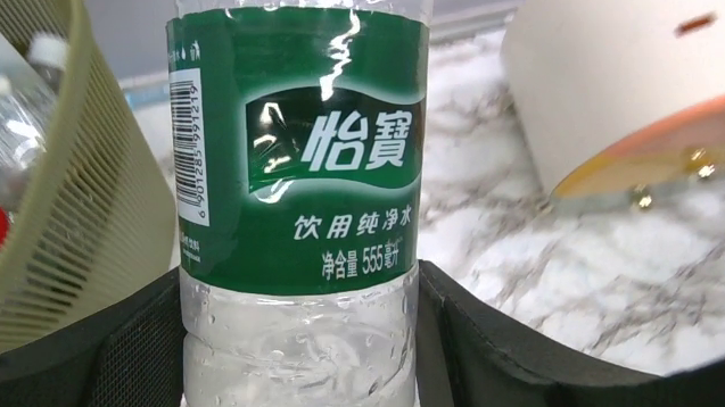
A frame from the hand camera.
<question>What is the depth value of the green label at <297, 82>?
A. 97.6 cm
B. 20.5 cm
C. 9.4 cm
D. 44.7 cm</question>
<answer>C.</answer>
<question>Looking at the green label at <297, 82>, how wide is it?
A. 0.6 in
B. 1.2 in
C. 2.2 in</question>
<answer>C.</answer>
